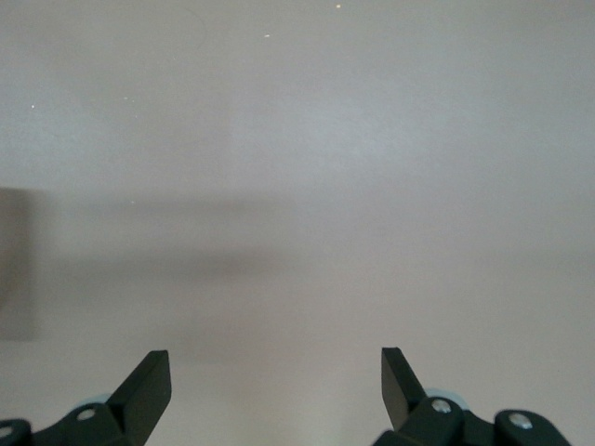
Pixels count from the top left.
The scene depth at the spot at pixel 507,366 is 633 millimetres.
The spot at pixel 366,210 and the spot at pixel 507,366 are 383 millimetres apart.
Measured in 3D, the distance from the spot at pixel 474,20 to the spot at pixel 359,309 is 485 millimetres.
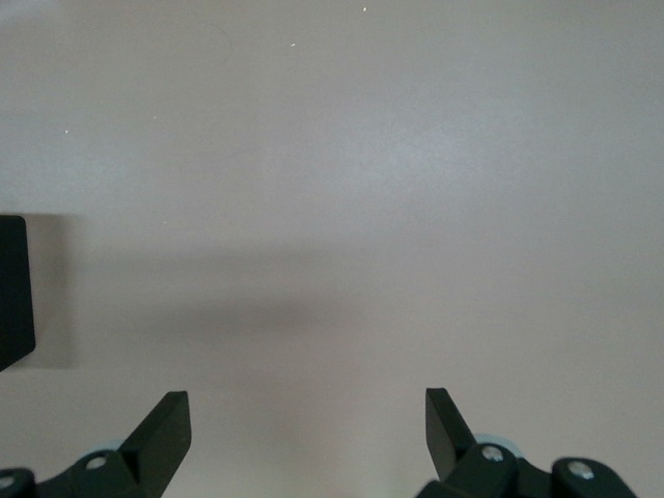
The scene depth at the spot at pixel 592,101 is 575 millimetres.
The spot at pixel 192,27 and the spot at pixel 592,101 are 592 millimetres apart.
Measured in 3D, the distance from the spot at pixel 136,393 to the spot at pixel 449,257 is 560 millimetres.
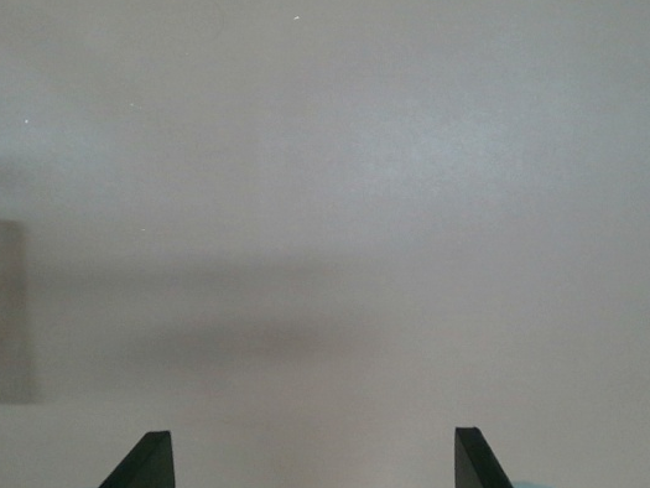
The scene depth at the spot at pixel 420,134 is 596 millimetres.
The spot at pixel 542,61 and the spot at pixel 89,73 are 562 millimetres apart.
Measured in 3D, the distance from the spot at pixel 542,117 to the spot at pixel 534,123 is 13 millimetres.
